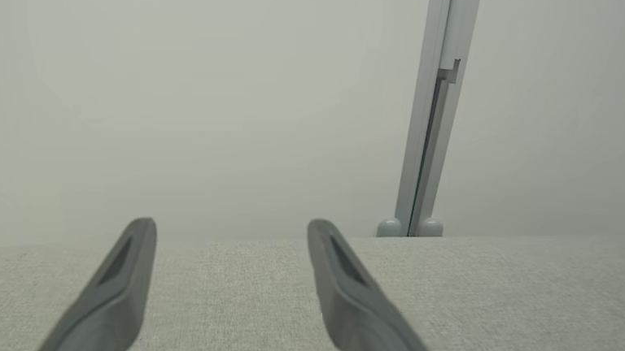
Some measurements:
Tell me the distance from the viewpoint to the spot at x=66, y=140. 59.0 cm
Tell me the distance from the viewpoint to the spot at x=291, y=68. 60.5 cm
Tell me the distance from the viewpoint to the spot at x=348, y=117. 64.7 cm
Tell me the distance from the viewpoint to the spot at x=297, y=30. 58.8 cm
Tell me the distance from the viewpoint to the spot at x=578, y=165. 74.0 cm
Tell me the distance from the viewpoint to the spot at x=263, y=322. 27.0 cm
